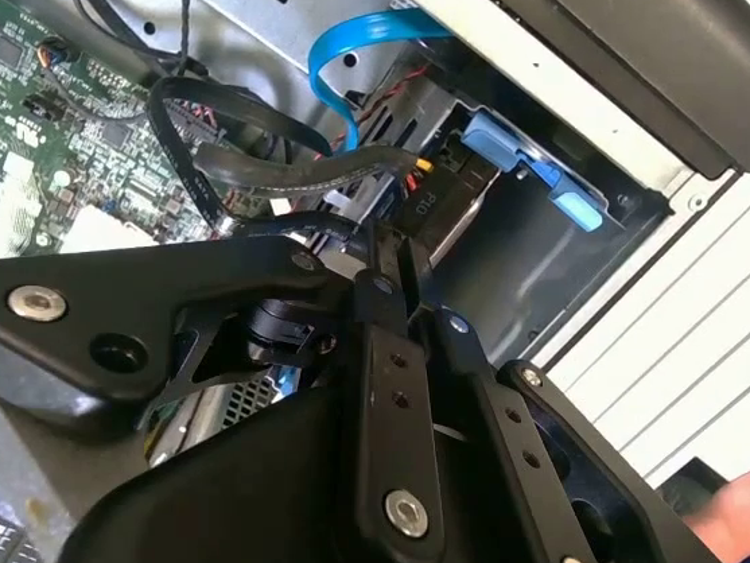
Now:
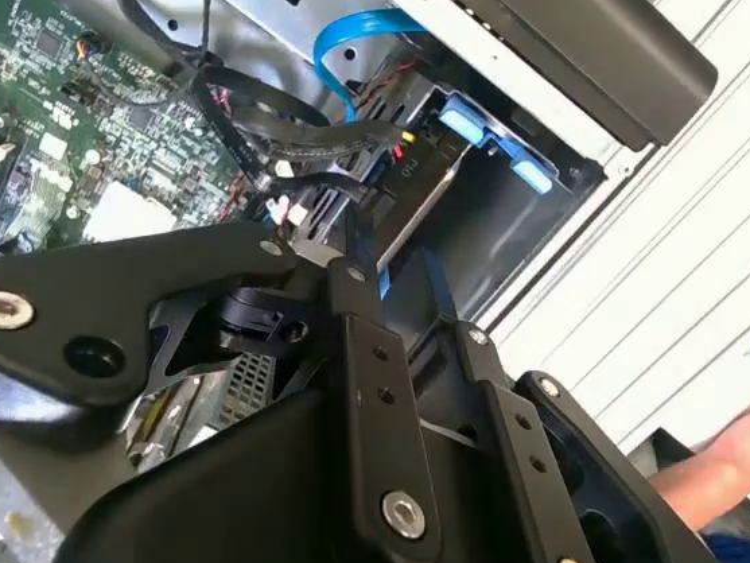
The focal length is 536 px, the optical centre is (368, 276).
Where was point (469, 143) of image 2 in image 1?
[497, 169]
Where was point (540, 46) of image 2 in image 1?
[594, 49]
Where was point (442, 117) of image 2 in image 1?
[465, 139]
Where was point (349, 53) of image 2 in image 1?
[349, 59]
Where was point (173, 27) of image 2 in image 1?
[149, 31]
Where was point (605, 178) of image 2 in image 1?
[670, 213]
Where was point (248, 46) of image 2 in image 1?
[236, 52]
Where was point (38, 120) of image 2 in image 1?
[0, 138]
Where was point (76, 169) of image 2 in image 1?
[45, 191]
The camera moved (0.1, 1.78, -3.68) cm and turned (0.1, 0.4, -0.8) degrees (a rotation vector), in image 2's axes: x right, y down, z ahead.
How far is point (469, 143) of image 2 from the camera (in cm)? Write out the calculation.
In image 1: (497, 169)
Lens distortion: small
Corrected for the turn = (497, 169) rotated by (-0.1, -0.4, 0.8) degrees = (494, 172)
Parallax in y = 172 - 143 = 29 px
Pixels from centre = 172 - 276 = -104 px
Depth = (focal length * move down - pixels from centre * move ahead) / parallax = (536 * 1.78 - (-104) * (-3.68)) / 29 = (954.08 - 382.72) / 29 = 571.36 / 29 = 19.7 cm
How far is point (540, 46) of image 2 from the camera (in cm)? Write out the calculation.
In image 1: (594, 49)
Lens distortion: small
Corrected for the turn = (594, 49) rotated by (-0.1, -0.4, 0.8) degrees = (593, 54)
Parallax in x = 593 - 540 = 53 px
Pixels from centre = 593 - 368 = 225 px
Depth = (focal length * move right - pixels from centre * move ahead) / parallax = (536 * 0.1 - 225 * (-3.68)) / 53 = (53.6 - (-828)) / 53 = 881.6 / 53 = 16.6 cm
